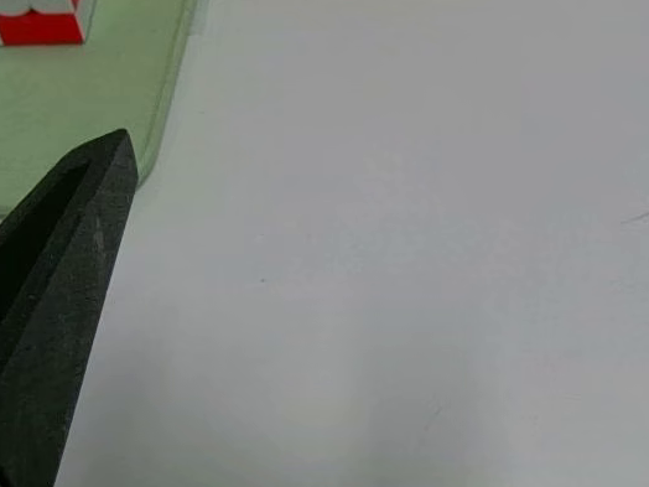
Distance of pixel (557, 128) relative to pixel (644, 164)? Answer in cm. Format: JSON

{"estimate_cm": 3.9}

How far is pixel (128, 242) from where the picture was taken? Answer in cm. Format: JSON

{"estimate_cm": 31.5}

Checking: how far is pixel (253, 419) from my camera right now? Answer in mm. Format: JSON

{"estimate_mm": 278}

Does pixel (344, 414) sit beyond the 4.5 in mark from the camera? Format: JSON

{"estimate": true}

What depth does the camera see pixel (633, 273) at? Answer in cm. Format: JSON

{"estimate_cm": 30.3}

